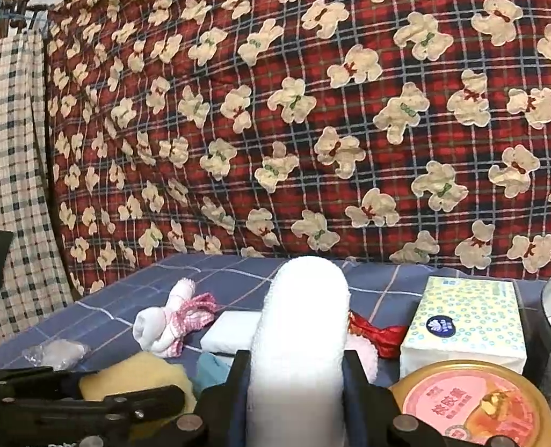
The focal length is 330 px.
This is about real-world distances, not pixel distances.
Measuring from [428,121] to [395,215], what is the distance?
14.2cm

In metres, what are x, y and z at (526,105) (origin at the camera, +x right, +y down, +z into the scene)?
(0.316, -0.169, 0.317)

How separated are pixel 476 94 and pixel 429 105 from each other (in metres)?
0.067

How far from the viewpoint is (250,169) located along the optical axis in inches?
20.82

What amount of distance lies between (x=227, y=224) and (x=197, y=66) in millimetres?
296

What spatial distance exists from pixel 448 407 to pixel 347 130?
378 mm

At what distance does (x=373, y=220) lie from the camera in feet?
1.522

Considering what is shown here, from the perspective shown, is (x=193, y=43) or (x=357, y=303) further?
(x=193, y=43)

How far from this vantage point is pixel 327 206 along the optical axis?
48.6cm

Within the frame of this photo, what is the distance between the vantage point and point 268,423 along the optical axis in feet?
0.267

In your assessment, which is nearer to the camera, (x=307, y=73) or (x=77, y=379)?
(x=77, y=379)

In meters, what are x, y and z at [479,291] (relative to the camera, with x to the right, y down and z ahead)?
(0.181, 0.055, 0.248)

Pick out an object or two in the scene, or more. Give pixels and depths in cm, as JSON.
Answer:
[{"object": "white gauze roll", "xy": [297, 361], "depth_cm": 9.3}]

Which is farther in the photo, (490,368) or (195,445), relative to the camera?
(490,368)

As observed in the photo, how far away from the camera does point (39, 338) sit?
35.2 cm

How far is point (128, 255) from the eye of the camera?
78.9 centimetres

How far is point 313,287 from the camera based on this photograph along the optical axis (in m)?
0.115

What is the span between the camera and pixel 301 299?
11.1 centimetres
